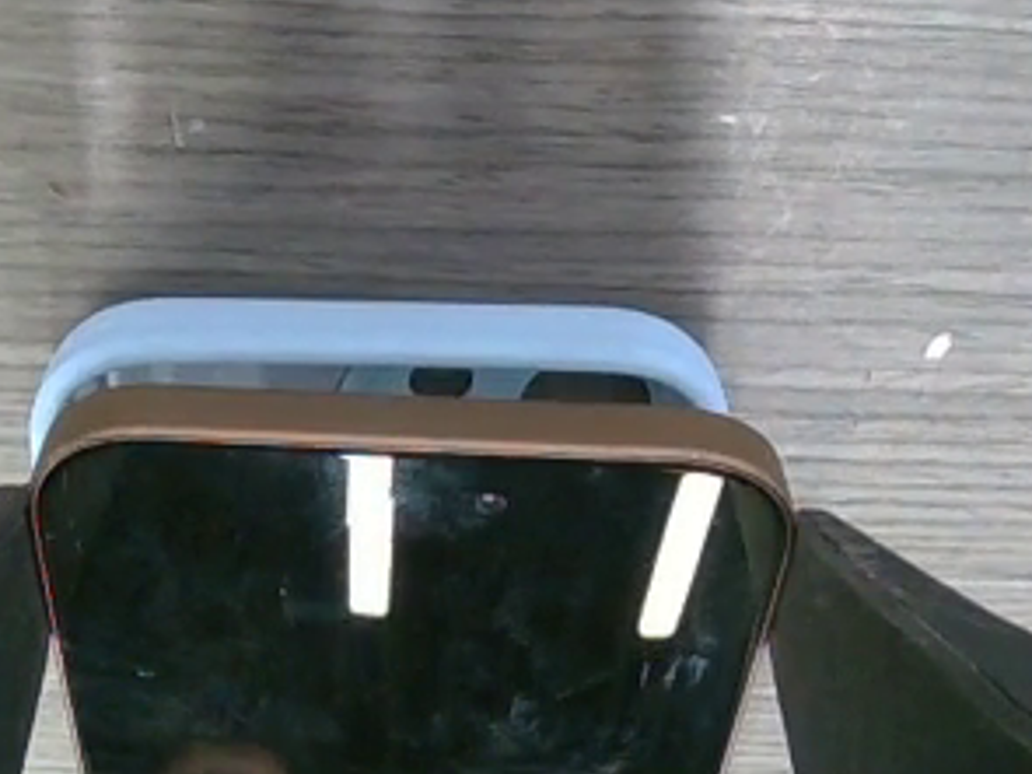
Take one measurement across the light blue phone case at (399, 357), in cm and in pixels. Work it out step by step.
Physical size ≈ 7.4 cm
Edge pixels: (41, 385), (686, 336)
Size in the image = √((686 − 41)² + (385 − 336)²) = 647 px
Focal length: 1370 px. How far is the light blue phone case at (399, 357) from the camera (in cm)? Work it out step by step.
Depth = focal length × physical size / size in the image = 1370 × 7.4 / 647 = 15.7 cm
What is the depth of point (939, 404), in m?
0.172
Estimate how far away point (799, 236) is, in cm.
15.9
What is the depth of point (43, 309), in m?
0.163
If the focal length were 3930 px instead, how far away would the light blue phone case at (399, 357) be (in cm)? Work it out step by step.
Depth = focal length × physical size / size in the image = 3930 × 7.4 / 647 = 44.9 cm
